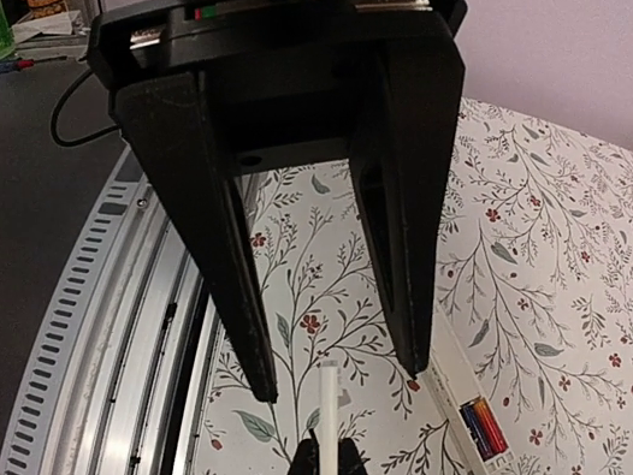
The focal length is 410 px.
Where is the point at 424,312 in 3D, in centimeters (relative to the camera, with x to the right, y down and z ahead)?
(2.5, 1.8, 9.3)

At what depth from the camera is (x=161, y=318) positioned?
0.31m

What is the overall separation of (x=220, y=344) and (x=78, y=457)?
144 mm

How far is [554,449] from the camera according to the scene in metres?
0.27

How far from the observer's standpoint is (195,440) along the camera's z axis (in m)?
0.26

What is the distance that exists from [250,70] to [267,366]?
70mm

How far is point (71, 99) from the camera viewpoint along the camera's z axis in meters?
0.47

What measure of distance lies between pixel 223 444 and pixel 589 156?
0.61 m

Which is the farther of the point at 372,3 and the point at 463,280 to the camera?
the point at 463,280

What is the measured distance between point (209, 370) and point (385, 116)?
0.854 ft

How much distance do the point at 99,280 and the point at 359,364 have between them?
0.757ft

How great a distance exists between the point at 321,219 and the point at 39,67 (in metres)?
0.53

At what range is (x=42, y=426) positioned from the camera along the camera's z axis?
241 mm

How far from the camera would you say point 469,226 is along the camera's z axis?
0.41 meters

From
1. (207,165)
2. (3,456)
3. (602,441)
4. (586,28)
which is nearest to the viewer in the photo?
(207,165)

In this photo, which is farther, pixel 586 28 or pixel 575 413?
pixel 586 28

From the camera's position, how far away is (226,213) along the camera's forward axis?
0.284ft

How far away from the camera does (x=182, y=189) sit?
0.274ft

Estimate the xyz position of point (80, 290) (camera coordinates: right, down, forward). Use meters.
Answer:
(-0.205, 0.045, 0.313)

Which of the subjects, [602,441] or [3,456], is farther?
[602,441]

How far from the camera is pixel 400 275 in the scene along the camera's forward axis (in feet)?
0.31

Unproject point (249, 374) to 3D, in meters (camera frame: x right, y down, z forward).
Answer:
(-0.016, 0.033, 0.093)

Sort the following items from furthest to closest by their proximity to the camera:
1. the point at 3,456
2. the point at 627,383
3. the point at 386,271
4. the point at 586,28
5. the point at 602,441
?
1. the point at 586,28
2. the point at 627,383
3. the point at 602,441
4. the point at 3,456
5. the point at 386,271
